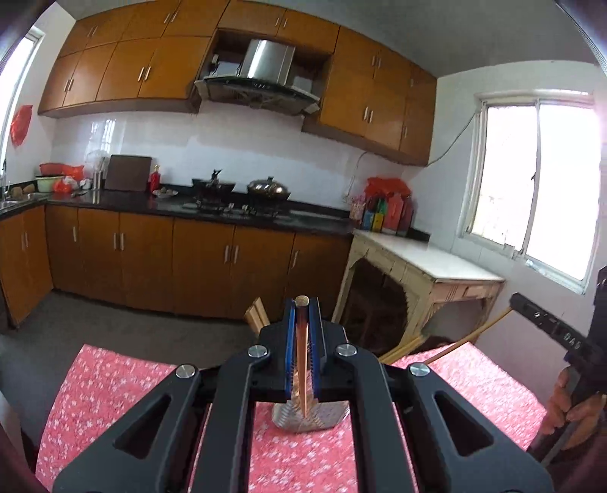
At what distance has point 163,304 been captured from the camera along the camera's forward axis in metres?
1.338

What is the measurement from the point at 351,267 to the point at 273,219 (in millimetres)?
612

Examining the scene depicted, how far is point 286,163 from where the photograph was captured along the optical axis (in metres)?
1.858

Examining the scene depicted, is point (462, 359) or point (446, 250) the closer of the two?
point (462, 359)

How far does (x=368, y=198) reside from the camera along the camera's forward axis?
6.747ft

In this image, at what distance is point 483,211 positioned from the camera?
1449 mm

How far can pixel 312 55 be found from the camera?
54.63 inches

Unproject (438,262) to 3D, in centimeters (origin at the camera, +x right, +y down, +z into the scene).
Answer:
(72.7, 8.7, 110.2)

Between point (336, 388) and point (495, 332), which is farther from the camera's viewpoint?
point (495, 332)

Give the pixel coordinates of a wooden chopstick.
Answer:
(302, 353)

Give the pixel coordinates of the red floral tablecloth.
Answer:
(114,387)

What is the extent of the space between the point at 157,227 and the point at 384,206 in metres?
1.790

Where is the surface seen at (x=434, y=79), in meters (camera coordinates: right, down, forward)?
(1.300, -1.653, 1.591)

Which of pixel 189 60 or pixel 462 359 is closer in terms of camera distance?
pixel 462 359

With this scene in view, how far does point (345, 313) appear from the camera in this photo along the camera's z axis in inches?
60.96

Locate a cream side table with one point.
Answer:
(429, 262)

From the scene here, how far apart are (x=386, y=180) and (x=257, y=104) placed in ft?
4.343

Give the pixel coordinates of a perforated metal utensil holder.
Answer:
[309,417]

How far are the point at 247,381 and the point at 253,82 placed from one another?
1592mm

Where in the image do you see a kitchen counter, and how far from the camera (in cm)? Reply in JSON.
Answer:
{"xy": [152, 203], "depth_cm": 127.5}

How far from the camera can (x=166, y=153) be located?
1535 mm

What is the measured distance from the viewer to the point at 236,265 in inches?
55.51
